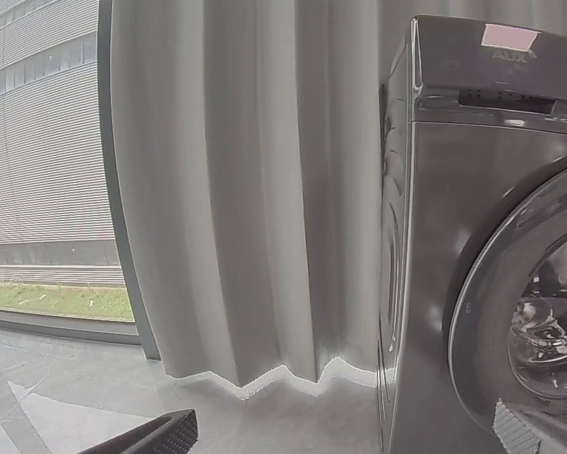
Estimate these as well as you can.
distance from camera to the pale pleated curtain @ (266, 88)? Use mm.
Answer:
around 745 millimetres
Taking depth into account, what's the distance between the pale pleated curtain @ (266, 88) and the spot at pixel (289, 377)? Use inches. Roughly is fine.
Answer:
around 33 inches
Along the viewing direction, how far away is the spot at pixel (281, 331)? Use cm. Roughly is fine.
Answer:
around 92 centimetres
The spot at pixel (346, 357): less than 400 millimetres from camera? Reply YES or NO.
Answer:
NO
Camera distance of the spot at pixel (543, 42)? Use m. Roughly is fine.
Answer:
around 0.27 metres
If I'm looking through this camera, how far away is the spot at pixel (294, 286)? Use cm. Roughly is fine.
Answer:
around 83 centimetres
